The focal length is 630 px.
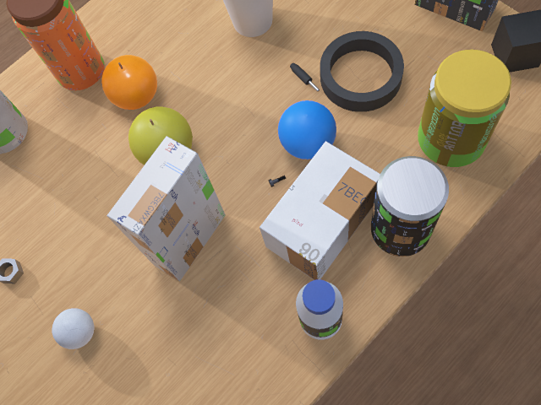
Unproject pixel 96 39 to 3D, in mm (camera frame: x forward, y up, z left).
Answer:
(835, 217, 231)

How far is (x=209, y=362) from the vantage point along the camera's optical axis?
0.663 metres

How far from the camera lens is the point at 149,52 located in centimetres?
81.9

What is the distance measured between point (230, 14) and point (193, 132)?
15.6 centimetres

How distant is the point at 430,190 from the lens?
1.910ft

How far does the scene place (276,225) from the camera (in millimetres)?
641

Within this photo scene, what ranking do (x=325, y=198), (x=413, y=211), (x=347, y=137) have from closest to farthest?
(x=413, y=211) < (x=325, y=198) < (x=347, y=137)

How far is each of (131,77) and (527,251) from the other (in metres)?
1.067

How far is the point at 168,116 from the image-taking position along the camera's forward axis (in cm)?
70.7

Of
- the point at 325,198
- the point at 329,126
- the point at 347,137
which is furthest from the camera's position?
the point at 347,137

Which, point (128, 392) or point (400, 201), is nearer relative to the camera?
point (400, 201)

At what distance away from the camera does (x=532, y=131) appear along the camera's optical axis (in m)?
0.727

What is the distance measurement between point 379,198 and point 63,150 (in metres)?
0.408

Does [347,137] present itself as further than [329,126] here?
Yes

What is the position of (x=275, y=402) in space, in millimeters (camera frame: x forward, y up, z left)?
(642, -204, -5)

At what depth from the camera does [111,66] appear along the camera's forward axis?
746mm

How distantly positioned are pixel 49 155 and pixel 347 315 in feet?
1.347

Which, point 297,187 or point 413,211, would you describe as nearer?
point 413,211

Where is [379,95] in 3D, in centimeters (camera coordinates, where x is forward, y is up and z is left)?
(73.6, 12.5, -12.7)

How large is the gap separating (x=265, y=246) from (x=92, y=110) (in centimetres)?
29.0

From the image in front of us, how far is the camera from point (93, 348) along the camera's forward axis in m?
0.680

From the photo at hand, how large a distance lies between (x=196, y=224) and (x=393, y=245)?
0.207m

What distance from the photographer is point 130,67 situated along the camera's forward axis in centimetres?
74.0
